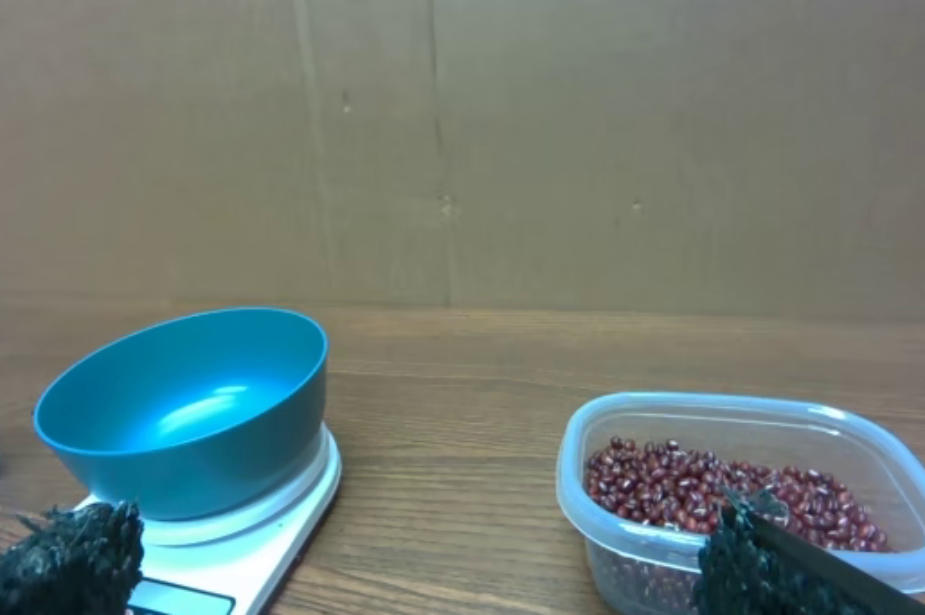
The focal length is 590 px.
Q: How far in front of the tool tip does the white scale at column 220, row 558 sit along the approach axis, ignoring sideways offset? (Unit: mm) Format: JSON
A: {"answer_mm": 161}
Q: What's the sideways correction so the jaws line up with the blue bowl at column 179, row 419? (Unit: mm) Format: JSON Count right as positive.
A: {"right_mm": -177}
Q: How far must I push the gripper forward so the fingertips line up with the blue bowl at column 179, row 419? (Unit: mm) Format: JSON
A: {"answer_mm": 271}
Q: Sideways distance, fingertips to the white scale? (Unit: mm) Format: JSON Positive means right.
A: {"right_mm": -114}
Q: Would you say the end effector should go up or down, in its camera view, to point directly at the white scale? Format: JSON
A: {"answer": "down"}
